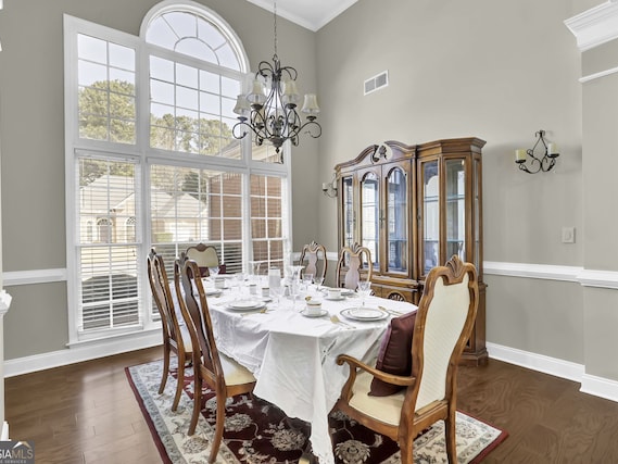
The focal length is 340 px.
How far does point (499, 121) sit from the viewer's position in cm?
334

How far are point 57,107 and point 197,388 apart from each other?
307 cm

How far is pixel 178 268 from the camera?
213 cm

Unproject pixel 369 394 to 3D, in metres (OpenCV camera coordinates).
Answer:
(0.30, 0.79, 1.65)

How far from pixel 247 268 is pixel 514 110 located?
11.7 feet

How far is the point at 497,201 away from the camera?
3.34m

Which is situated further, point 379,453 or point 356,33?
point 356,33

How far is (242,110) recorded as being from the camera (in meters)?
2.80

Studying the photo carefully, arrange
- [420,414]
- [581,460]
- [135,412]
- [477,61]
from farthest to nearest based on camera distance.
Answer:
[477,61], [135,412], [581,460], [420,414]

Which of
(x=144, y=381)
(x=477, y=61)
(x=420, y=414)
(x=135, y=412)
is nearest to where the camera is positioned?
(x=420, y=414)

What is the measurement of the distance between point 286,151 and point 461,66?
2522 millimetres

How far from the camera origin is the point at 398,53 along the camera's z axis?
13.9 ft

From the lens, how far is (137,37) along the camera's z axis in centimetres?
379

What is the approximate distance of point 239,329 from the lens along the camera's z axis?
2.00 metres

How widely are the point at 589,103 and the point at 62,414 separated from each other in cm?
457

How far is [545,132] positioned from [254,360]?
3.12 meters

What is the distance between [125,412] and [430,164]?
3359mm

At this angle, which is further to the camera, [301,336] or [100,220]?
[100,220]

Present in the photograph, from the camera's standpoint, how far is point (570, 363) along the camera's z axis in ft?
9.60

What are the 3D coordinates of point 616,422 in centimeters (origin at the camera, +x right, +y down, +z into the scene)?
(204, 126, 225)

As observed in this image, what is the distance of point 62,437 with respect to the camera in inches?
85.9

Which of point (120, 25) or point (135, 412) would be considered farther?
point (120, 25)

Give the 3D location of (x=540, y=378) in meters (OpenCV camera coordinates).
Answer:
(2.00, 1.27, 2.94)
